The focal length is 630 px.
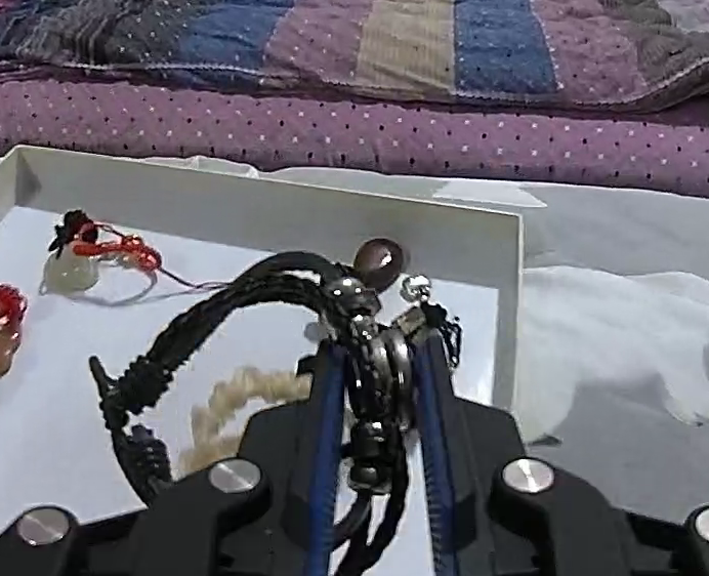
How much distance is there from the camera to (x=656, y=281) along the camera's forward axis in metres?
0.336

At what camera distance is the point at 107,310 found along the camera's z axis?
1.070 ft

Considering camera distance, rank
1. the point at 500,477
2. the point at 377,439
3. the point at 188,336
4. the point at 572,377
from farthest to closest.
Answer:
1. the point at 572,377
2. the point at 188,336
3. the point at 377,439
4. the point at 500,477

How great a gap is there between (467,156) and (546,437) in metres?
0.697

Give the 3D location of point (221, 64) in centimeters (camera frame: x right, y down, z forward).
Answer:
(-22.8, -37.3, 100.4)

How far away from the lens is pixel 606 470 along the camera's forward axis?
0.854 feet

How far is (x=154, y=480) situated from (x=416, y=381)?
0.180 ft

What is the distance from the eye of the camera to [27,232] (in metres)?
0.368

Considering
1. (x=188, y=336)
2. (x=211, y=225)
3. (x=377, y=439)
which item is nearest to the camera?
(x=377, y=439)

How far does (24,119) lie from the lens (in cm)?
100.6

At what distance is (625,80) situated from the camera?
91.7 cm

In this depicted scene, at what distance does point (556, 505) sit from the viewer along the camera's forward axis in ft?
0.234

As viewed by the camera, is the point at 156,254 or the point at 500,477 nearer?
the point at 500,477

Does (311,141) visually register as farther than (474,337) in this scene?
Yes

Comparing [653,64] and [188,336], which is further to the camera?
[653,64]

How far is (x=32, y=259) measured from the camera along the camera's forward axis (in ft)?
1.150

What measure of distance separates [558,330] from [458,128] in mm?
669

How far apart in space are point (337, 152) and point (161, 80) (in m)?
0.357

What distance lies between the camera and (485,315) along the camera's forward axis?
0.326m

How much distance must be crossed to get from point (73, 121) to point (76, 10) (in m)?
0.387

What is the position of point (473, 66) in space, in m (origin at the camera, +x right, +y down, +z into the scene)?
(0.191, -0.351, 0.951)

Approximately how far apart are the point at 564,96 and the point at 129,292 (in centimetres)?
80.1

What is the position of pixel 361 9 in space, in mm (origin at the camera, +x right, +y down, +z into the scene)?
(11, -524, 1113)
